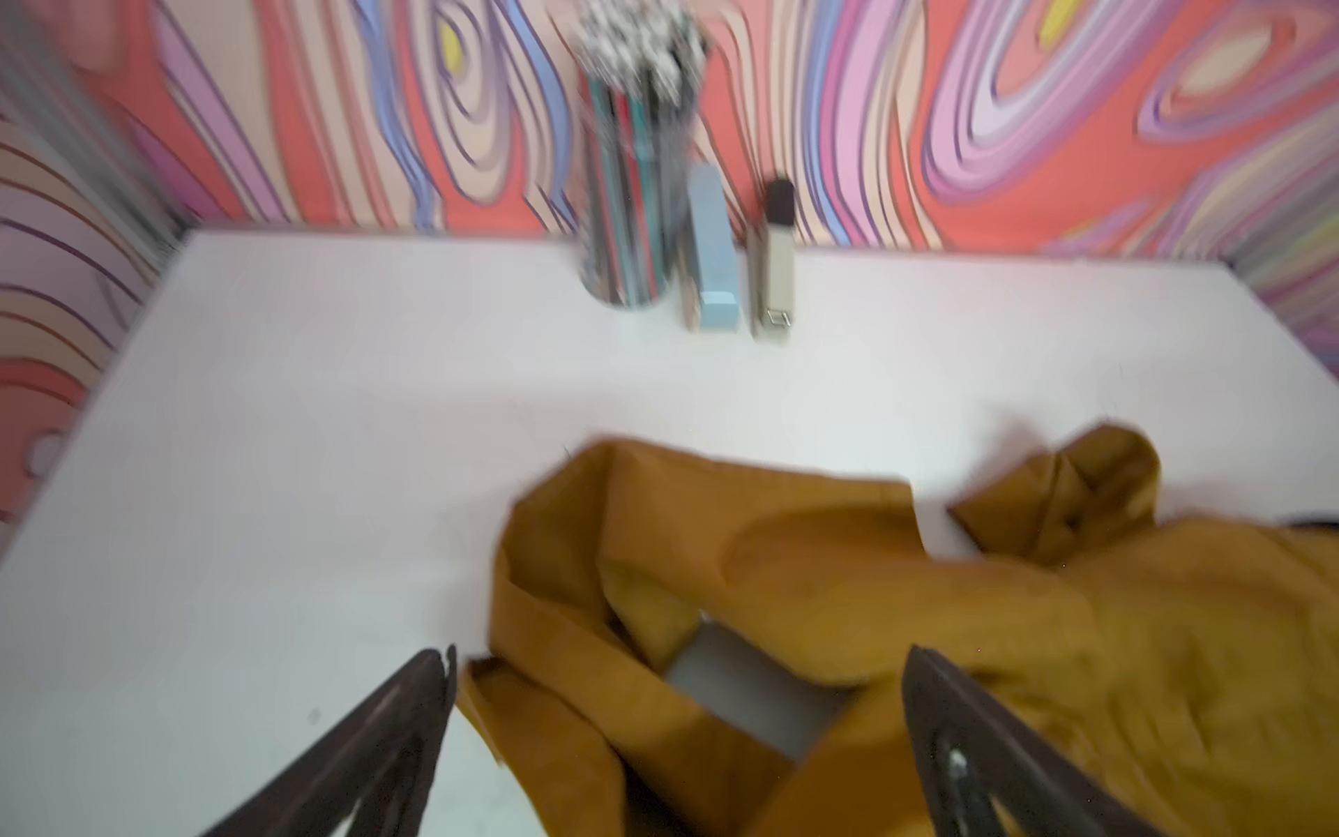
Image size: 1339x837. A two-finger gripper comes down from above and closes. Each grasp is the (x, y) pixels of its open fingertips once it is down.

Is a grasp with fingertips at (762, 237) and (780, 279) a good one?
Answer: No

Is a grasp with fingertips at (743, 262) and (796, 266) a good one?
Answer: Yes

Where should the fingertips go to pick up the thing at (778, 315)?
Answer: [[743, 254], [798, 261]]

